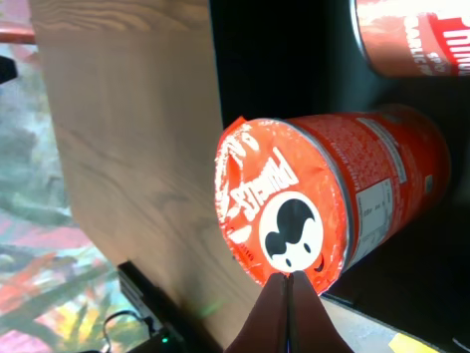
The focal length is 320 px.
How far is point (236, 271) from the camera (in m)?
0.340
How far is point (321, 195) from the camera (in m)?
0.106
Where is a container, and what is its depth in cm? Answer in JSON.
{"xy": [330, 177], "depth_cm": 10.4}
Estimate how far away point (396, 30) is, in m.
0.112
